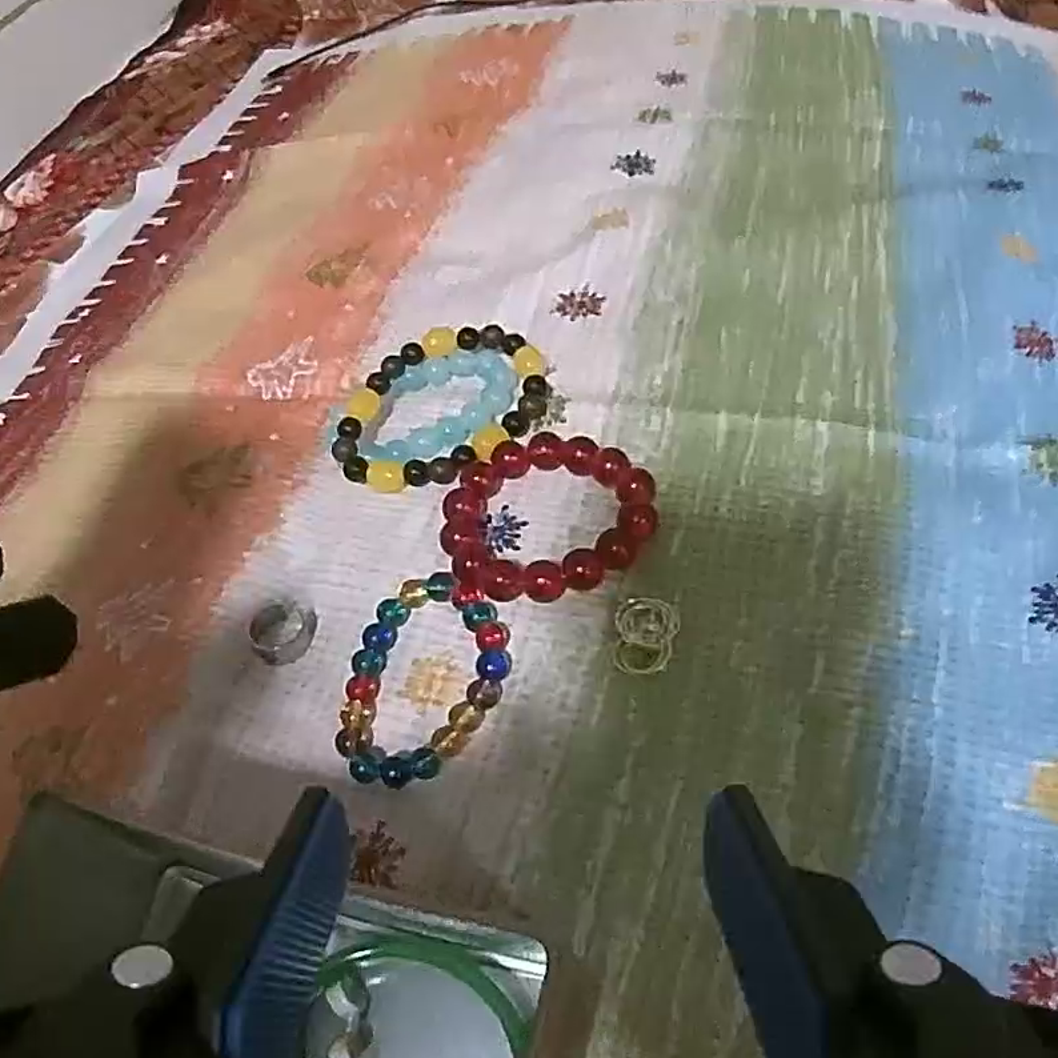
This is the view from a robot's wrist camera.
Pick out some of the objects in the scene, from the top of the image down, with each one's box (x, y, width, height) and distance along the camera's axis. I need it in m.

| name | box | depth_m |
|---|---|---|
| multicolored bead bracelet | [330, 324, 222, 168] | 0.307 |
| red bead bracelet | [440, 432, 218, 170] | 0.271 |
| multicolored bead bracelet | [336, 572, 176, 217] | 0.242 |
| silver ring | [248, 600, 70, 66] | 0.275 |

